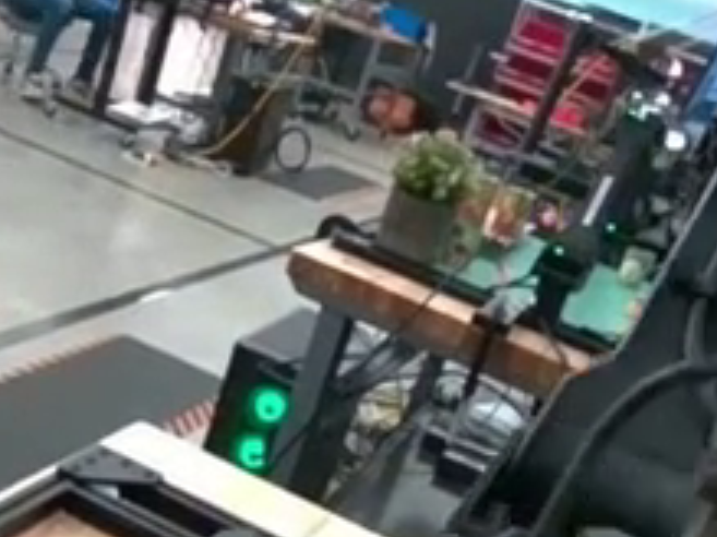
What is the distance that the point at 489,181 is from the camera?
2.14m

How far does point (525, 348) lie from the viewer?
1.70 meters

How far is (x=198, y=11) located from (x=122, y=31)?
1.476 ft

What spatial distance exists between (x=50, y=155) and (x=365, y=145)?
170.4 centimetres

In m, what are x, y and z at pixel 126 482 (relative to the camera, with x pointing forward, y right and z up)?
(0.793, -0.178, -0.164)

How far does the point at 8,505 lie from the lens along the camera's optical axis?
716mm

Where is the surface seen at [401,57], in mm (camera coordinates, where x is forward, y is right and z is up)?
(5707, 215, 1080)

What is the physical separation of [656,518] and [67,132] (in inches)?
224.30

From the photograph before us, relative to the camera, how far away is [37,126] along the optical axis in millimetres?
5706

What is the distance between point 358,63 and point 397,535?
370.6 cm

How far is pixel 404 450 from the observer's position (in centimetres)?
285.0

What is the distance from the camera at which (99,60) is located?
5847 millimetres

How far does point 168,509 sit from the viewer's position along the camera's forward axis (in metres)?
0.78

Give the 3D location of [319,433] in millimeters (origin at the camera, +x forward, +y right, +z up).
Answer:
(2243, -86, -356)

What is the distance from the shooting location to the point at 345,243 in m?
1.93

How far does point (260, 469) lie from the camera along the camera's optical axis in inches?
90.98
